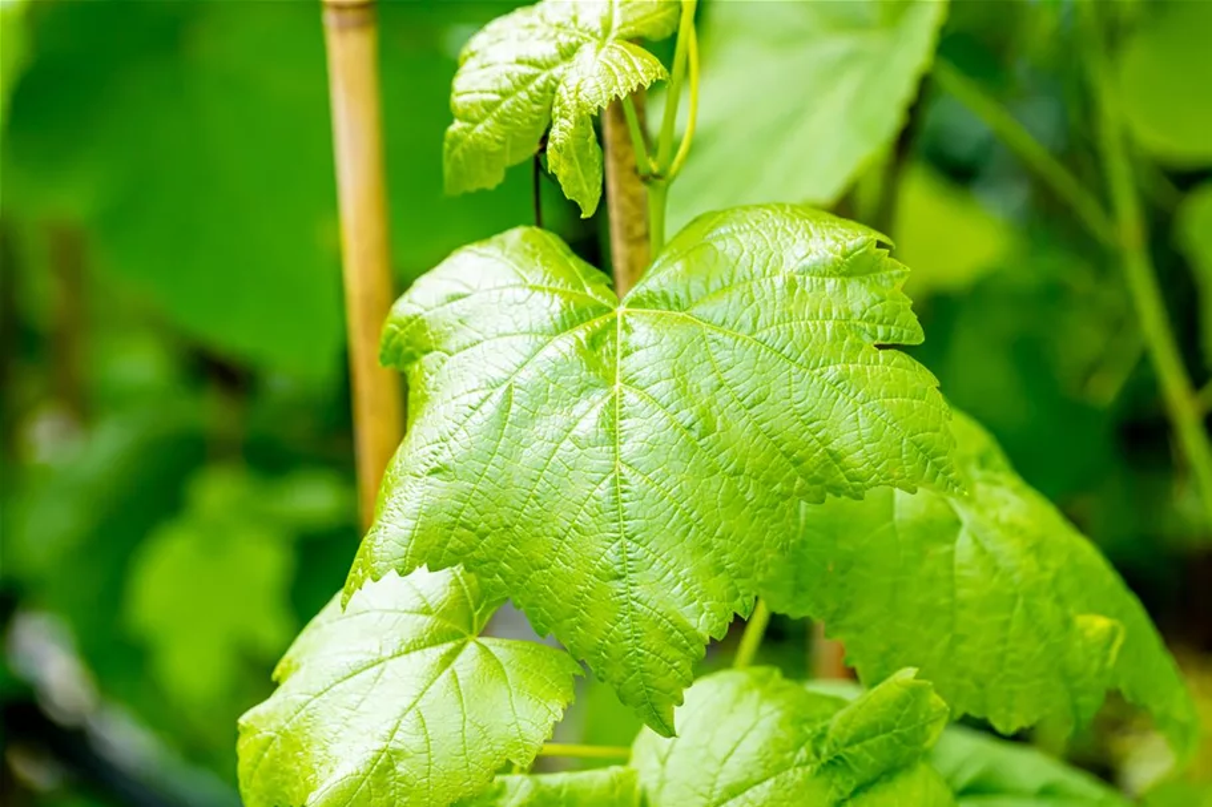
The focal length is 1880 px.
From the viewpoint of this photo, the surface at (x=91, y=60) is 70.8 cm away.
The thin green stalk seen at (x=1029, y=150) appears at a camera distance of 59.9 cm.
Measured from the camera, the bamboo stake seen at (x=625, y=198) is 37.9 cm away.
